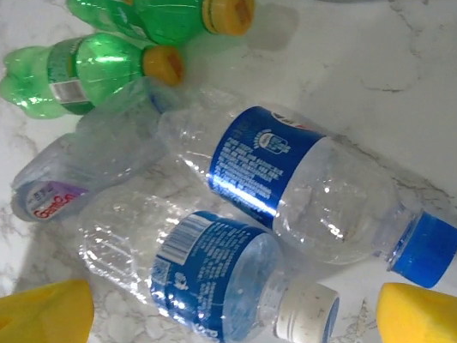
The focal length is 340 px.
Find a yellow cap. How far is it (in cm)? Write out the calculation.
Pixel: (228, 1)
Edge pixels: (203, 5), (253, 11)
Span in the image = sqrt((253 - 203)^2 + (11 - 5)^2) = 50 px
Actual span ≈ 3.1 cm
Depth = focal length * actual span / span in the image = 340 * 3.1 / 50 = 21.1 cm
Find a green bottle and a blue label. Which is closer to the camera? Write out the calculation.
Green bottle: pixel (68, 76), depth ≈ 24.4 cm
Blue label: pixel (262, 147), depth ≈ 15.9 cm
Compare the depths: 15.9 < 24.4
Answer: blue label
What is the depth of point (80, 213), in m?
0.304
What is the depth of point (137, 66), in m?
0.239
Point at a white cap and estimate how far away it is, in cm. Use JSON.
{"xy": [308, 308], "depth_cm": 15.3}
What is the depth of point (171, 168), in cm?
25.9
